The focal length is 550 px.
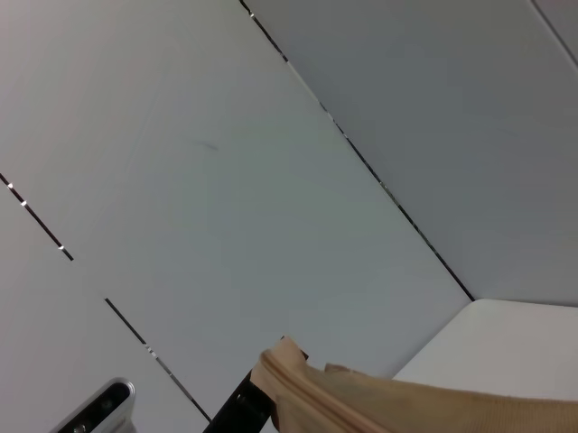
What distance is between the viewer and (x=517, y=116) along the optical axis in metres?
0.531

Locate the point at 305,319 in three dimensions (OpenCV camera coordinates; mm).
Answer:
(15, 146, 785)

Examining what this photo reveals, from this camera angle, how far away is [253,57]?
0.796 m

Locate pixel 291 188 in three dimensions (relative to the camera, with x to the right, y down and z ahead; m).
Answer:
(-0.006, -0.042, 0.794)

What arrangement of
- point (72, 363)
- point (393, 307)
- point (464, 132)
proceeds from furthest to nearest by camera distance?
point (393, 307)
point (72, 363)
point (464, 132)

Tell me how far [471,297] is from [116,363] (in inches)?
20.41

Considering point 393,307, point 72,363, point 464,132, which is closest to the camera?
point 464,132

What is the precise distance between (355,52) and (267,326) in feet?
1.265

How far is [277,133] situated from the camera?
2.611ft

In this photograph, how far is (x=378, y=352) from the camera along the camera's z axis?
2.641 feet

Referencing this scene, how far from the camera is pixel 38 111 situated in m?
0.722

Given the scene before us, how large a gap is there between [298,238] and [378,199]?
0.138m

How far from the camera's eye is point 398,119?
2.259 feet

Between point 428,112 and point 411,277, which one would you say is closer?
point 428,112

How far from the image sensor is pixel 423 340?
0.820m

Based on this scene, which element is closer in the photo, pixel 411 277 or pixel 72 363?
pixel 72 363

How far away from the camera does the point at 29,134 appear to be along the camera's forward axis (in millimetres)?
717

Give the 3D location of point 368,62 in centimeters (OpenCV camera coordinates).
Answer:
(8.9, -18.8, 66.3)

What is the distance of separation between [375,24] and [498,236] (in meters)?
0.298

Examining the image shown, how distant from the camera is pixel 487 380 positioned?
634 mm

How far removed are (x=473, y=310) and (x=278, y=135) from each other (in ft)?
1.253

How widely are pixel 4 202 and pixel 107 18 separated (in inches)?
11.07
